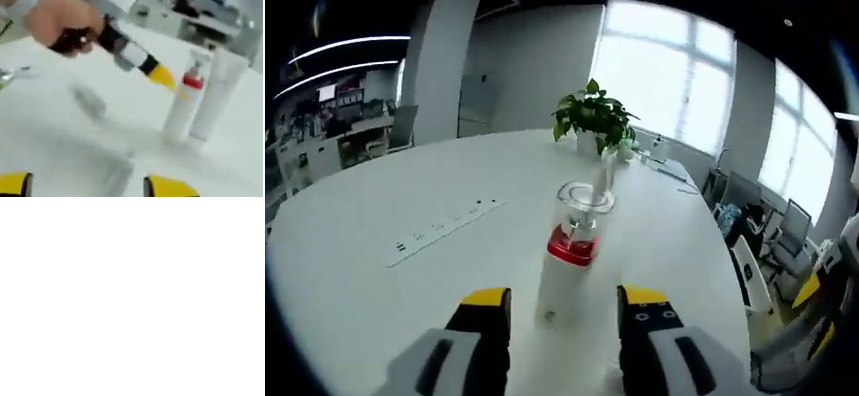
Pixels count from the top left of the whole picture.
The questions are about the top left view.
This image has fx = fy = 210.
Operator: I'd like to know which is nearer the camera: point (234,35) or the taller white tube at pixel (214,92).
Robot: The taller white tube at pixel (214,92), by the look of it.
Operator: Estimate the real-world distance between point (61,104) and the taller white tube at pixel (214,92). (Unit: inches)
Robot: Approximately 11.1 inches.
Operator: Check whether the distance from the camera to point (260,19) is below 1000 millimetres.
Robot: no
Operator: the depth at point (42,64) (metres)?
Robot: It's roughly 0.527 metres from the lens.
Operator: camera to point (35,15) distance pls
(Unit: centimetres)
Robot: It's roughly 20.8 centimetres from the lens.
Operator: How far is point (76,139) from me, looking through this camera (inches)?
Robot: Somewhere near 13.4 inches.
